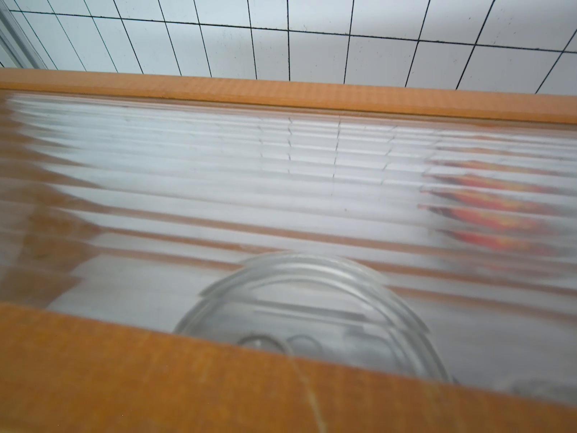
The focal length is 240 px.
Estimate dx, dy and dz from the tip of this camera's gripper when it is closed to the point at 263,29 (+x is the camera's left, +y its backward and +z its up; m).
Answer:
(0.037, -0.223, 0.279)

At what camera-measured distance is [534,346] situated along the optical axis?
0.070m

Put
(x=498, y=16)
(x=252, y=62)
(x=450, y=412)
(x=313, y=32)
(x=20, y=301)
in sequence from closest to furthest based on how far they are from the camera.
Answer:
(x=450, y=412), (x=20, y=301), (x=498, y=16), (x=313, y=32), (x=252, y=62)

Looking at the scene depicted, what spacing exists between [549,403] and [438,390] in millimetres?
30

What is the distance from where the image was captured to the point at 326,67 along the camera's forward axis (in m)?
0.321

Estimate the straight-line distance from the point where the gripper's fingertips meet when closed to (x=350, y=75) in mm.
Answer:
324

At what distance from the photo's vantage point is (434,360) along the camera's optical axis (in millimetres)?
70

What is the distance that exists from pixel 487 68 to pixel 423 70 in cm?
6.5

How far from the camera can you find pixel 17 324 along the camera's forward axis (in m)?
0.080

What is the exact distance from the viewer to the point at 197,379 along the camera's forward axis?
6.5 centimetres

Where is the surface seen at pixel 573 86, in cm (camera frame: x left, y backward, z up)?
(-30.4, -23.9, 12.9)

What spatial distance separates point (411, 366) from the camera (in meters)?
0.069

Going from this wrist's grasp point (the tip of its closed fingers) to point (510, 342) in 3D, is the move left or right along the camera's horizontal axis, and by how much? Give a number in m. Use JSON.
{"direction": "right", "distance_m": 0.063}

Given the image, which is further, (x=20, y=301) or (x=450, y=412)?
(x=20, y=301)

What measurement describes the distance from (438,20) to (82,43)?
0.548 meters

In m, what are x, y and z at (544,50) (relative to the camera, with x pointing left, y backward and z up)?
(-0.262, -0.232, 0.159)

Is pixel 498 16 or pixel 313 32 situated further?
pixel 313 32

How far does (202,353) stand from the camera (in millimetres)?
69

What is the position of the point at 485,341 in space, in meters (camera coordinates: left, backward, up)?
(-0.062, -0.072, -0.036)

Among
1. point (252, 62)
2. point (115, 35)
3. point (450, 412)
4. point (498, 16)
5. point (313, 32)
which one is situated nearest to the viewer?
point (450, 412)

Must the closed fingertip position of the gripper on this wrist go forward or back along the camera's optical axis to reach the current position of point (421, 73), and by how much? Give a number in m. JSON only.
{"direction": "forward", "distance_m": 0.189}

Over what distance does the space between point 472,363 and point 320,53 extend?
1.118ft

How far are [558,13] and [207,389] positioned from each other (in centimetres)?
38.3

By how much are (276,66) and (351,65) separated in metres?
0.106

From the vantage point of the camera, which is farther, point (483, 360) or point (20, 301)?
point (20, 301)

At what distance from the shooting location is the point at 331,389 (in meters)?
0.062

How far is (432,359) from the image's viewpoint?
7.0cm
